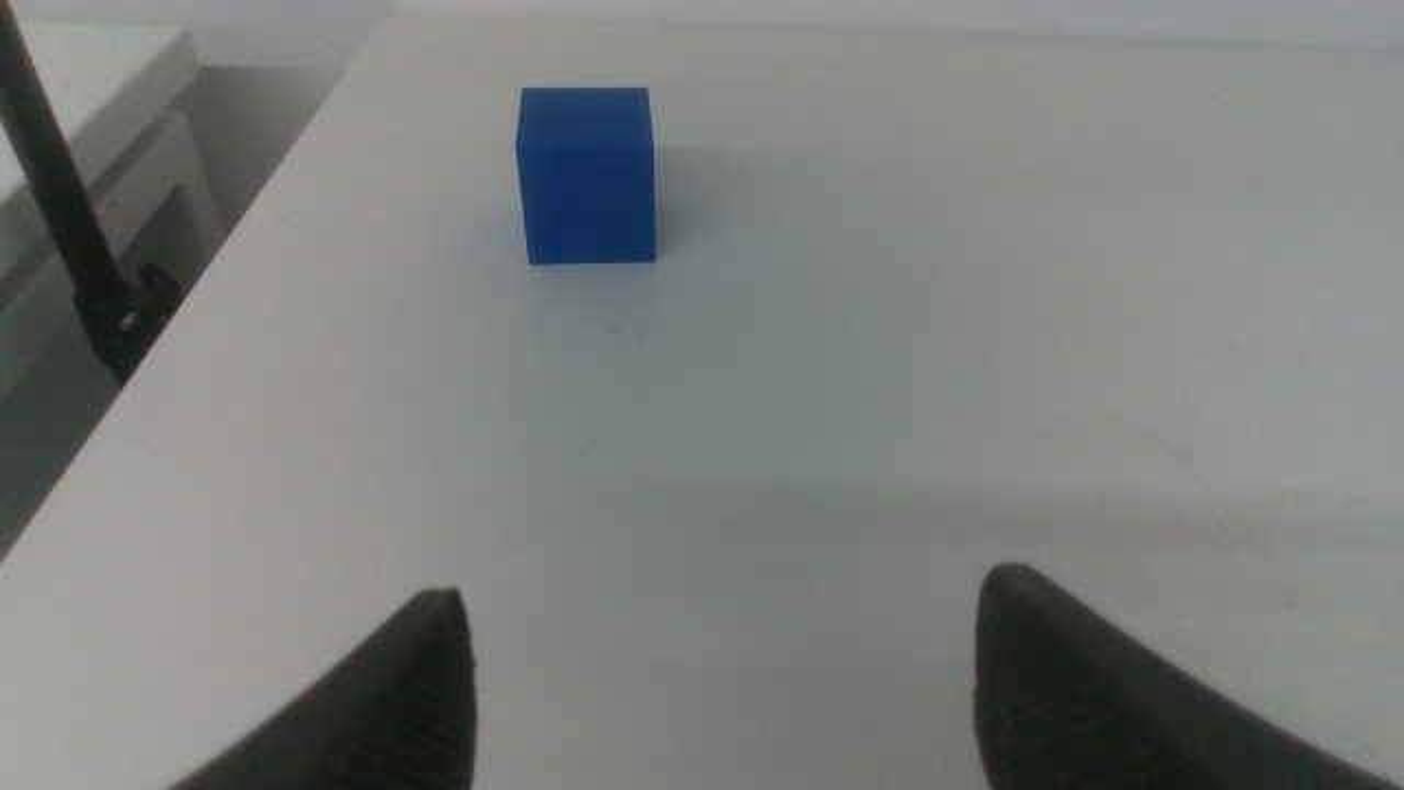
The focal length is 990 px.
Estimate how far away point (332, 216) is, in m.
0.418
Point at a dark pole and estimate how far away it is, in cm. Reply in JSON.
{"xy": [123, 314], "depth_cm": 45.7}
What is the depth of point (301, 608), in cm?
26.4
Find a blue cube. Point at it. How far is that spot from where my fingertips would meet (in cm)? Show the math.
Where the fingertips would meet: pixel (744, 638), depth ≈ 11.9 cm
Blue cube: pixel (582, 123), depth ≈ 37.5 cm
Forward = object depth − fingertip depth = 37.5 − 11.9 = 25.6 cm
Right of the fingertips ≈ -5.3 cm
Down from the fingertips ≈ -13.3 cm
Straight-line distance = √(forward² + right² + down²) = √(25.6² + (-5.3)² + (-13.3)²) = 29.3 cm
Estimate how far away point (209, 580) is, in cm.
27.1
